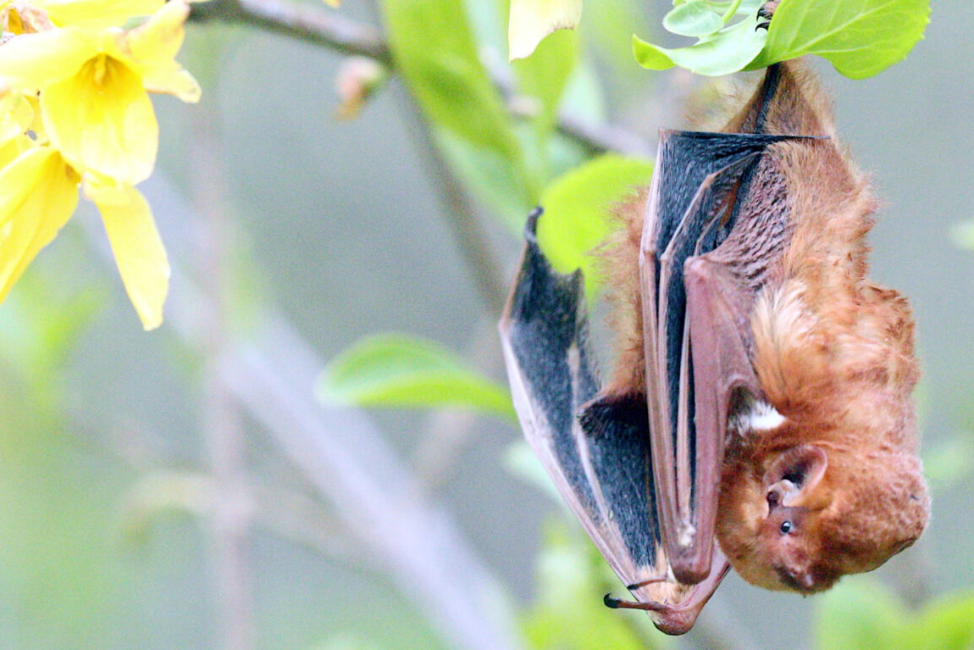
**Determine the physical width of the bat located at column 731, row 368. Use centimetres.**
6.0 centimetres, roughly.

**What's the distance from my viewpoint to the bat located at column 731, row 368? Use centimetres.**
About 21.6 centimetres from the camera.

